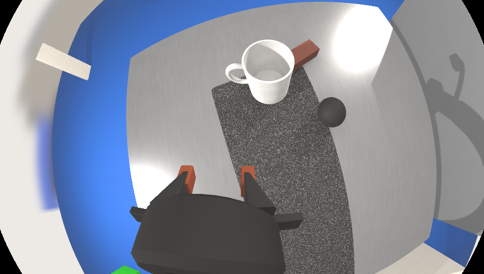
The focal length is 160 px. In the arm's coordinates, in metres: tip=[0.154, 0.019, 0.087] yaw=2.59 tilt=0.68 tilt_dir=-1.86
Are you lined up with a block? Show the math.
Block: at (304, 53)
Going straight down, the gripper lands at: (247, 160)
Offset right in the image ≈ 0.125 m
Offset up in the image ≈ 0.212 m
Image right, in the arm's axes = (cos(yaw), sin(yaw)) = (cos(2.59), sin(2.59)) = (-0.852, 0.524)
Image up, in the arm's axes = (-sin(yaw), cos(yaw)) = (-0.524, -0.852)
Move = offset right · image right + offset up · image up = 0.125 · (-0.852, 0.524) + 0.212 · (-0.524, -0.852) = (-0.218, -0.115) m
New position = tip + move = (0.154, 0.019) + (-0.218, -0.115) = (-0.064, -0.096) m
Distance to move = √((-0.218)² + (-0.115)²) = 0.246 m
Lined up (within 0.02 m)? 0.246 ≥ 0.02, so no
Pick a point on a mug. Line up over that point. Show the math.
Mug: at (265, 68)
Going straight down, the gripper lands at: (247, 160)
Offset right in the image ≈ 0.042 m
Offset up in the image ≈ 0.187 m
Image right, in the arm's axes = (cos(yaw), sin(yaw)) = (cos(2.59), sin(2.59)) = (-0.852, 0.524)
Image up, in the arm's axes = (-sin(yaw), cos(yaw)) = (-0.524, -0.852)
Move = offset right · image right + offset up · image up = 0.042 · (-0.852, 0.524) + 0.187 · (-0.524, -0.852) = (-0.134, -0.137) m
New position = tip + move = (0.154, 0.019) + (-0.134, -0.137) = (0.020, -0.118) m
Distance to move = √((-0.134)² + (-0.137)²) = 0.192 m
Lined up before moving (within 0.02 m)? 0.192 ≥ 0.02, so no
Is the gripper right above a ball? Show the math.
Ball: at (331, 112)
Going straight down, the gripper lands at: (247, 160)
Offset right in the image ≈ 0.154 m
Offset up in the image ≈ 0.081 m
Image right, in the arm's axes = (cos(yaw), sin(yaw)) = (cos(2.59), sin(2.59)) = (-0.852, 0.524)
Image up, in the arm's axes = (-sin(yaw), cos(yaw)) = (-0.524, -0.852)
Move = offset right · image right + offset up · image up = 0.154 · (-0.852, 0.524) + 0.081 · (-0.524, -0.852) = (-0.174, 0.012) m
New position = tip + move = (0.154, 0.019) + (-0.174, 0.012) = (-0.020, 0.031) m
Distance to move = √((-0.174)² + 0.012²) = 0.174 m
Lined up (within 0.02 m)? 0.174 ≥ 0.02, so no
